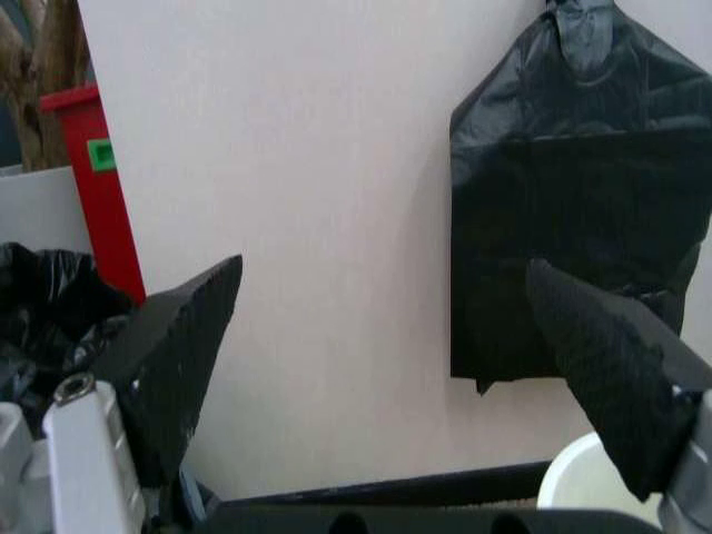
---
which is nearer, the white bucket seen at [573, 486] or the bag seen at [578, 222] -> white bucket
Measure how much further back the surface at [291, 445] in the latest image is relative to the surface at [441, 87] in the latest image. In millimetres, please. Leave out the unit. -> 106
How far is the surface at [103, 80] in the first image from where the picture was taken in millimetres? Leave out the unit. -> 456
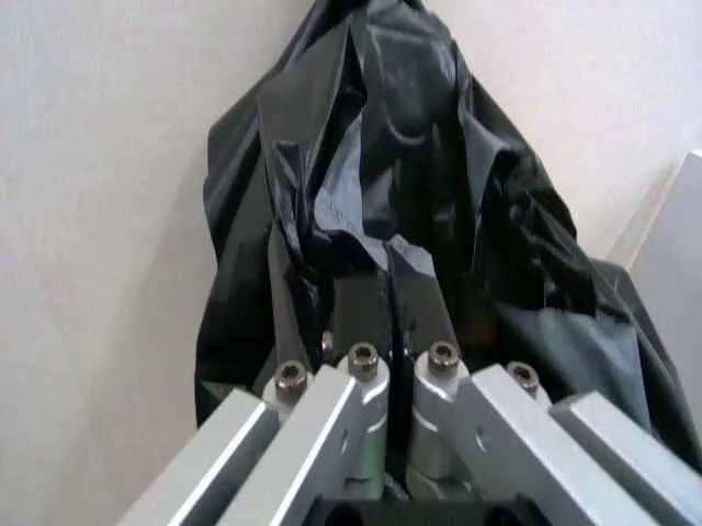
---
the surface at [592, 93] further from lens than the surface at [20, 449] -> Yes
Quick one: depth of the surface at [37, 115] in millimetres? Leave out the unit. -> 219
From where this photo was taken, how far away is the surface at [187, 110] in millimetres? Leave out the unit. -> 251
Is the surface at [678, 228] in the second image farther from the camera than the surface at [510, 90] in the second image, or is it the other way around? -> surface at [678, 228] in the second image
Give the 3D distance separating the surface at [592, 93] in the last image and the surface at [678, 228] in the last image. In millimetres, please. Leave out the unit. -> 343
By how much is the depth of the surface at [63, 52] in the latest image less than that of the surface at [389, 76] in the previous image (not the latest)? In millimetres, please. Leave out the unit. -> 242
